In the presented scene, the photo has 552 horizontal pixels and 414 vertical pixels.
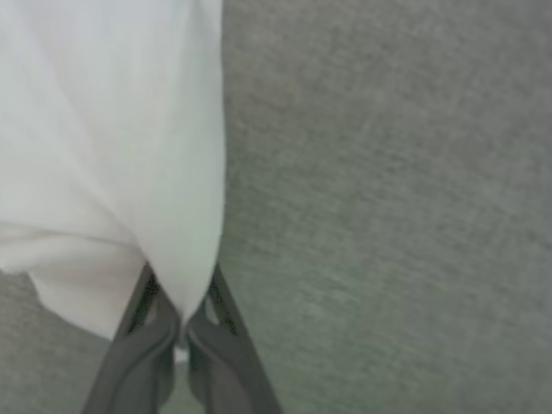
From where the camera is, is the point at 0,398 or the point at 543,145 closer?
the point at 0,398

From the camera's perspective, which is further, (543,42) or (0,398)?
(543,42)

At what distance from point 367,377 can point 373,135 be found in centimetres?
5.7

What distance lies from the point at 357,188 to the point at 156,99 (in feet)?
0.159

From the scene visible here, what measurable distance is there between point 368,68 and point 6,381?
107 millimetres

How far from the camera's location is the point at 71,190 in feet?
0.295

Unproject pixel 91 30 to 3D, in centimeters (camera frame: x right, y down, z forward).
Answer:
(-3.5, -3.5, 8.6)

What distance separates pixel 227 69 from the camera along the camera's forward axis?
10.0 centimetres

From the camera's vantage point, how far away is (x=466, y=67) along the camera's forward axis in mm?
116

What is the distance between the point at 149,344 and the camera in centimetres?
7.4

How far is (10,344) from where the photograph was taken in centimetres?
9.2

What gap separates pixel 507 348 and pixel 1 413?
123mm

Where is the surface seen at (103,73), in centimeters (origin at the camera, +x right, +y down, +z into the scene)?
(-3.3, -2.6, 8.7)

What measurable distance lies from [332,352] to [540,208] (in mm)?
60

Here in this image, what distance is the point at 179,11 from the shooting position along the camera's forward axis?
0.091 m

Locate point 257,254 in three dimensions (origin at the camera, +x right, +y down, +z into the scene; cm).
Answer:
(-0.4, 1.0, 10.5)

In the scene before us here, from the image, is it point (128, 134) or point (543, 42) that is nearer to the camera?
point (128, 134)

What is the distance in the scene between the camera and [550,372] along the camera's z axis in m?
0.129

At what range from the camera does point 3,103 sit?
3.36 inches

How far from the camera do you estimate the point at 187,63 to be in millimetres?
92
